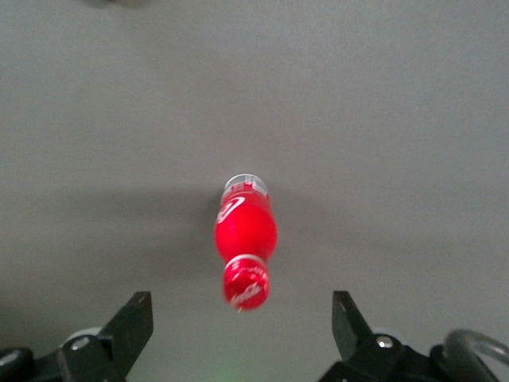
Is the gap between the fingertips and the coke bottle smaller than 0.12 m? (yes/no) yes
